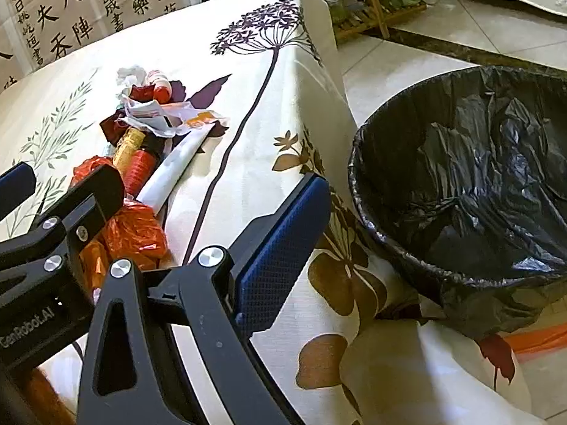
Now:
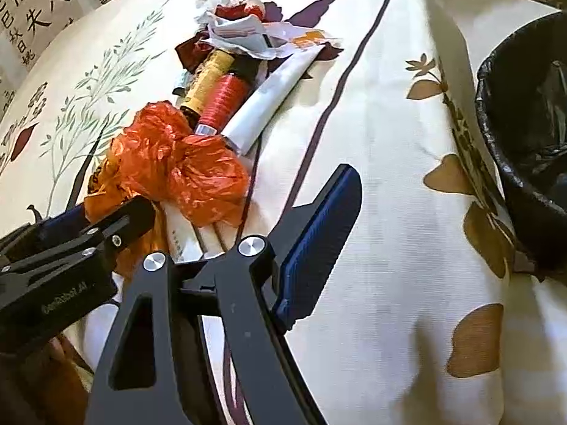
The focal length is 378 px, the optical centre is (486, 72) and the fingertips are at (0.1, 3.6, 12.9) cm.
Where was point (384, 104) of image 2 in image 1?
[256, 174]
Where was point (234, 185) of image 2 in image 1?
[153, 240]
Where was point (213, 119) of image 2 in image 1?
[131, 187]
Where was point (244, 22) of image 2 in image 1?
[150, 105]
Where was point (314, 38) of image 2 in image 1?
[205, 118]
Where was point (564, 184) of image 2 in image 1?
[448, 236]
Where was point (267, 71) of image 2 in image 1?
[171, 146]
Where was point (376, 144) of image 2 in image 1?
[249, 208]
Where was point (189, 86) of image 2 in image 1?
[112, 157]
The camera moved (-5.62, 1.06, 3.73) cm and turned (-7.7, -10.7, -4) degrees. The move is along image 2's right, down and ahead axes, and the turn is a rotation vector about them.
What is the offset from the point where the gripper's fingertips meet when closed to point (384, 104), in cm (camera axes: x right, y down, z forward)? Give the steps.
Match in image 1: (256, 174)
Lens distortion: too large to triangulate
Depth: about 19.9 cm
Right of the camera: about -5.6 cm
Down from the camera: about 1.7 cm
Offset = (right, down, depth) - fingertips = (-5.6, 1.7, 19.9) - (0.1, 3.6, 12.9) = (-5.7, -1.9, 7.0) cm
Between the fingers? no
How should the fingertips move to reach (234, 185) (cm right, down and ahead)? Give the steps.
Match in image 1: (153, 240)
Lens distortion: too large to triangulate
Depth: about 13.9 cm
Right of the camera: about -11.6 cm
Down from the camera: about 5.2 cm
Offset = (right, down, depth) - fingertips = (-11.6, 5.2, 13.9) - (0.1, 3.6, 12.9) = (-11.7, 1.6, 1.0) cm
Between the fingers? no
